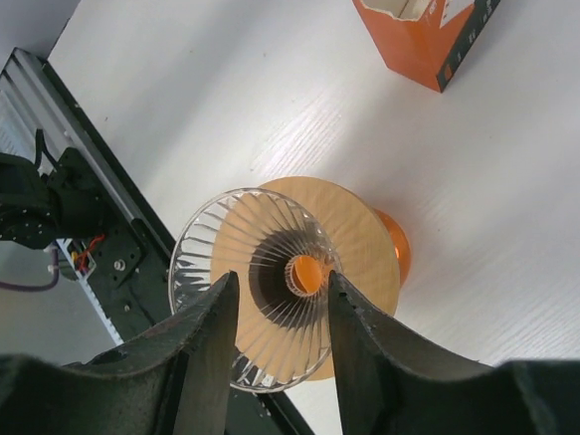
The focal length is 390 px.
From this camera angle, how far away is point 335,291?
12.5 centimetres

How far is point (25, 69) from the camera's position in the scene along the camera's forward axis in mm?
586

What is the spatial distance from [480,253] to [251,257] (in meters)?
0.191

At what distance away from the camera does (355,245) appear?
0.683 feet

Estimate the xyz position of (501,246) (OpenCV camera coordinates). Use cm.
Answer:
(16.7, 2.3, 30.3)

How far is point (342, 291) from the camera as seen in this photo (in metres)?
0.119

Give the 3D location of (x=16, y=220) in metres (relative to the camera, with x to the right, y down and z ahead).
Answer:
(-0.270, 0.003, 0.383)

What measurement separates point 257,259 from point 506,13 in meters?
0.275

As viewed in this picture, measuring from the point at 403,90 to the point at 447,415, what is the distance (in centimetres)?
33.3

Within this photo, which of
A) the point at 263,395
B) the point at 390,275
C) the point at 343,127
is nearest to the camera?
the point at 390,275

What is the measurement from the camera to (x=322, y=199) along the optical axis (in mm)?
219

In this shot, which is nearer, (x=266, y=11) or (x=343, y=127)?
(x=343, y=127)

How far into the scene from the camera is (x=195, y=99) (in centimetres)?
44.2

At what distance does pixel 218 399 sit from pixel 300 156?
0.302 meters

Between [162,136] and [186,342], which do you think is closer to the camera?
[186,342]

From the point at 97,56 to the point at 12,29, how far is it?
18.0 cm

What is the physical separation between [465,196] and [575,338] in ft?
0.429

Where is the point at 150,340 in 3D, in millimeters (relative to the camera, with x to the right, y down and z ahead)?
(-30, 26, 82)

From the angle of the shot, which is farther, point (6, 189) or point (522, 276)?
point (6, 189)

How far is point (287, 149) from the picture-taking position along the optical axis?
38.9 cm

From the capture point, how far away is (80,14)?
0.535 metres

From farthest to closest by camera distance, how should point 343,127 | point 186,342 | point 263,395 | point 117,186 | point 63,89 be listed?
point 63,89
point 117,186
point 263,395
point 343,127
point 186,342

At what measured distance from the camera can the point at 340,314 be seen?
0.363 ft
